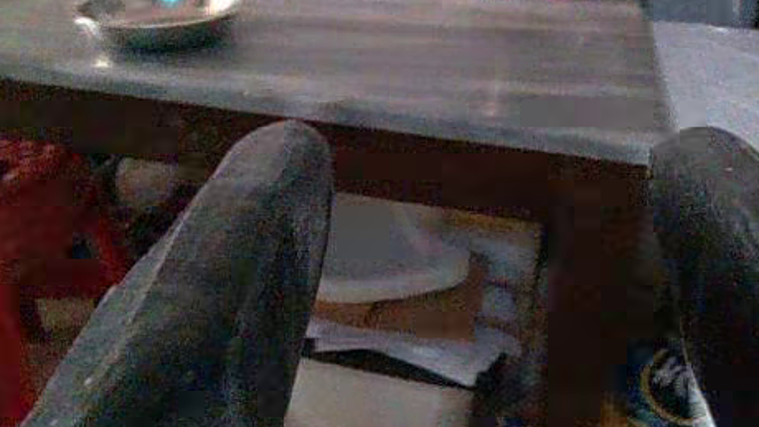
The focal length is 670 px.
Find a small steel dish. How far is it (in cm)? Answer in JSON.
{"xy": [169, 27], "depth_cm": 51.9}
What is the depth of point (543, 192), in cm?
45.8
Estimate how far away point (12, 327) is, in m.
0.79
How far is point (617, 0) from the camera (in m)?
0.75
